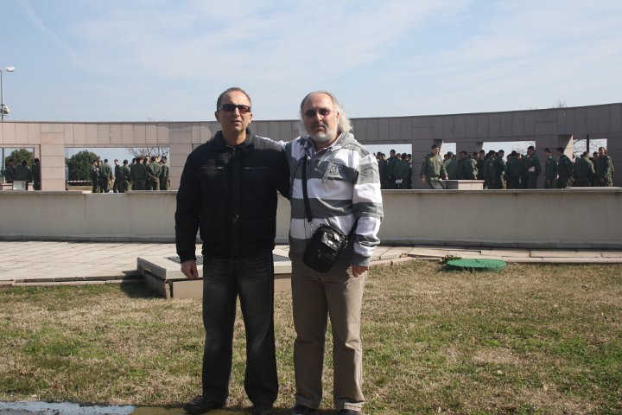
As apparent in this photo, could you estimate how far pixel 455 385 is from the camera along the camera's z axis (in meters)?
4.35

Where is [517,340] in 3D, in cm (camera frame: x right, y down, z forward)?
(164, 106, 538)

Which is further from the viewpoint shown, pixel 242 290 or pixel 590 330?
pixel 590 330

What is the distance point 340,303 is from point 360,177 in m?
0.70

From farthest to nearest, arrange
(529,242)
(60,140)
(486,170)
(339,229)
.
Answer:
(60,140) > (486,170) > (529,242) > (339,229)

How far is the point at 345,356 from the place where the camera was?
3.74 meters

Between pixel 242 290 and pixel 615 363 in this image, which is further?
pixel 615 363

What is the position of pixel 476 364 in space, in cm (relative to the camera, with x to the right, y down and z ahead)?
(117, 111, 478)

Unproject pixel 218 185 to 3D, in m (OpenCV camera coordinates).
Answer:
(-0.53, -0.13, 3.84)

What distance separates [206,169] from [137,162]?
66.2 ft

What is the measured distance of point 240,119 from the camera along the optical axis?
3.84 m

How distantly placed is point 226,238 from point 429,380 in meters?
1.69

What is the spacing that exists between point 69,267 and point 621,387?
7.57 metres

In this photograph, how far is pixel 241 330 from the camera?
231 inches

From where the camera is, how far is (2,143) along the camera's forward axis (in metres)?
27.0

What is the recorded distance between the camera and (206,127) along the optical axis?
1085 inches

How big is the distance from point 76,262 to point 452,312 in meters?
6.10

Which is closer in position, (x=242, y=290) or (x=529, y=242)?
(x=242, y=290)

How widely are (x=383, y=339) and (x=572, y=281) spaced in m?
3.66

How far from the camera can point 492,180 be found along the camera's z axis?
20.5m

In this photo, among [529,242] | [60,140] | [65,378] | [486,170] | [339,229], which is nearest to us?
[339,229]

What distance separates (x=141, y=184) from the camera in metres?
23.0

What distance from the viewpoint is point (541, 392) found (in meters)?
4.16
